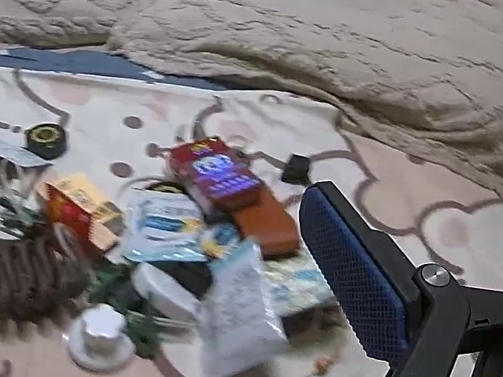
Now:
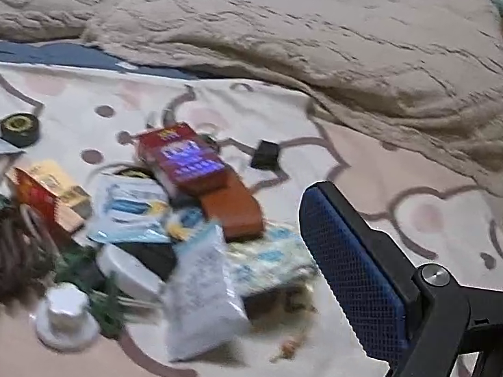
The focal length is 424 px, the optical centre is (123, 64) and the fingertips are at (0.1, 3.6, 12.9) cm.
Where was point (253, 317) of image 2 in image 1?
[291, 337]
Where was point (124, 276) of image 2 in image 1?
[160, 295]
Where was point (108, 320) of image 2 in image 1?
[144, 340]
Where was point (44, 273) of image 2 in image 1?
[77, 292]
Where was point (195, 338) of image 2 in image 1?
[232, 358]
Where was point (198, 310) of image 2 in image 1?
[235, 330]
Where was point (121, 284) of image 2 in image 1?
[158, 304]
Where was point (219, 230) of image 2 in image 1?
[256, 249]
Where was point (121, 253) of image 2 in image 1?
[156, 272]
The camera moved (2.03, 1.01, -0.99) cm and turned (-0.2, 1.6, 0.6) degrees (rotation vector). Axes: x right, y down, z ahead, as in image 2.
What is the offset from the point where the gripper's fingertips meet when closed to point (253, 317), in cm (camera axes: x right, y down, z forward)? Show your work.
Same point in image 1: (291, 337)
Lens distortion: too large to triangulate
Estimated depth ~ 25.8 cm
Right of the camera ~ 9.5 cm
Down from the camera ~ 18.4 cm
From the fingertips = (right, down, depth) - fingertips = (9.5, 18.4, 25.8) - (0.1, 3.6, 12.9) = (9.4, 14.8, 12.9) cm
Is that point where the fingertips would close? no
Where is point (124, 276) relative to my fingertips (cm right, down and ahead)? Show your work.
Same point in image 1: (160, 295)
Lens distortion: too large to triangulate
Estimated depth ~ 27.8 cm
Right of the camera ~ 0.0 cm
Down from the camera ~ 15.2 cm
From the fingertips = (right, down, depth) - fingertips = (0.0, 15.2, 27.8) - (0.1, 3.6, 12.9) = (-0.1, 11.6, 14.9) cm
Is that point where the fingertips would close? no
